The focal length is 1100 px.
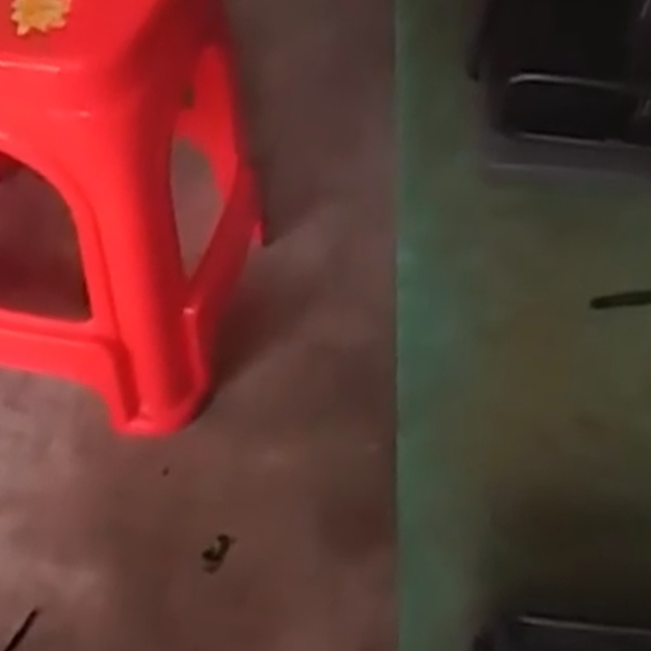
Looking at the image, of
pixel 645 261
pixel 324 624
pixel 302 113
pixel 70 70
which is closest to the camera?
pixel 645 261

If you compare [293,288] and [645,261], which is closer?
[645,261]

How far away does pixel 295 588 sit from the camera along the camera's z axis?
1158 millimetres

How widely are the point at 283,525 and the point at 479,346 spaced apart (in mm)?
657

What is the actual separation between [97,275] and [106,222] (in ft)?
0.230

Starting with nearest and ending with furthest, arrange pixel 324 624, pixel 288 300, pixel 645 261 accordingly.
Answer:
pixel 645 261
pixel 324 624
pixel 288 300

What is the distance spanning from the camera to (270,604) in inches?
45.26

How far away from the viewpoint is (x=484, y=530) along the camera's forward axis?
0.526 m

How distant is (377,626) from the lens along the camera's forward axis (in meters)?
1.131

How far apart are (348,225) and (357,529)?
44.9 cm

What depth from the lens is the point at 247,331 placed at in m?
1.386

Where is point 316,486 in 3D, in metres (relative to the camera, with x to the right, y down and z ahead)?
(-0.011, 0.181, 1.242)

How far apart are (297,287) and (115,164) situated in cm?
42.2

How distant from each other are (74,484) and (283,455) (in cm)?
23.8

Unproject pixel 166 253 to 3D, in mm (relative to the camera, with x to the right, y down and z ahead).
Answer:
(-166, -75, 1141)

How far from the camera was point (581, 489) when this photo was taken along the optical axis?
1.783 ft

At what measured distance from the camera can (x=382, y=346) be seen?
4.411 feet

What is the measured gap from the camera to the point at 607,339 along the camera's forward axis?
606 mm

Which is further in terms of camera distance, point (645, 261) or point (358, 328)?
point (358, 328)

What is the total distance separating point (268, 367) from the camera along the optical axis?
134.3 cm

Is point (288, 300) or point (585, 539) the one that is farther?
point (288, 300)

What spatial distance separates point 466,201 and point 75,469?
2.282 feet

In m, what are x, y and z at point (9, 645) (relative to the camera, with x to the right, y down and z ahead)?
(-0.321, 0.325, 1.110)
